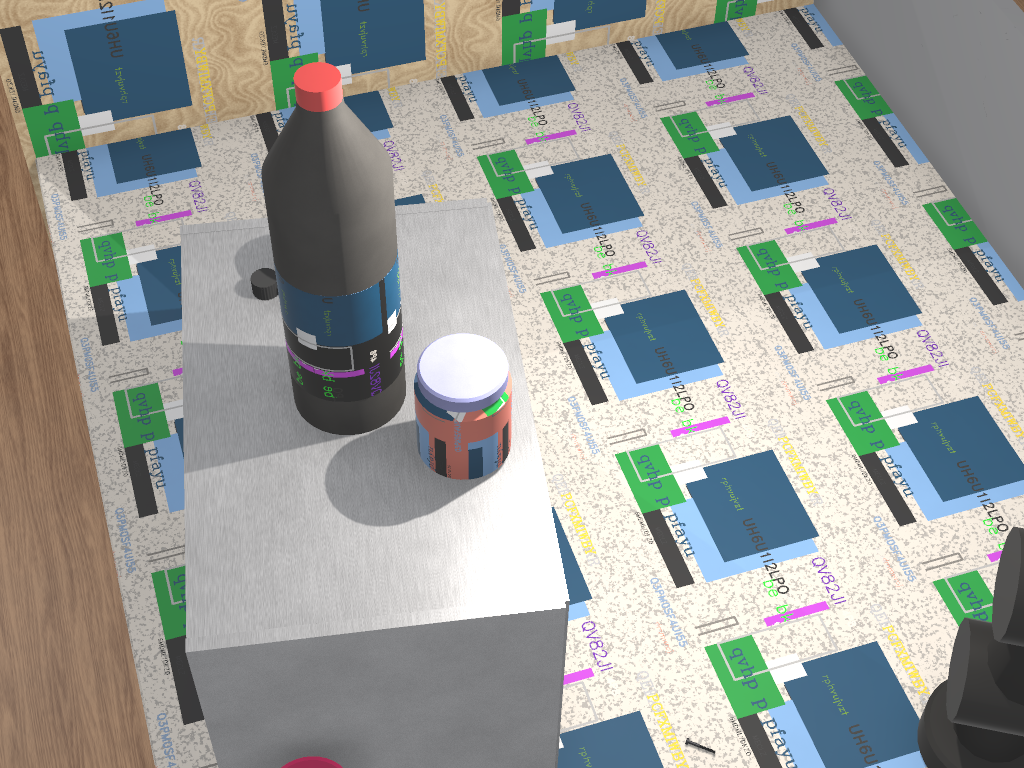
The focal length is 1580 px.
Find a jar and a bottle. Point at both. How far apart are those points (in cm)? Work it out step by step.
Jar: at (463, 406), depth ~ 111.7 cm
Bottle: at (336, 260), depth ~ 106.8 cm
Difference in the image plane ~ 13.0 cm
Depth difference = 111.7 - 106.8 = 4.9 cm
Total distance = sqrt(difference in the image plane**2 + depth difference**2) = sqrt(13.0**2 + 4.9**2) = 13.9 cm
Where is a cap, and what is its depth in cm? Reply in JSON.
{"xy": [264, 284], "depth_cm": 129.3}
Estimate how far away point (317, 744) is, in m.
1.21
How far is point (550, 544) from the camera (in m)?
1.15
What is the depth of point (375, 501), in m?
1.17
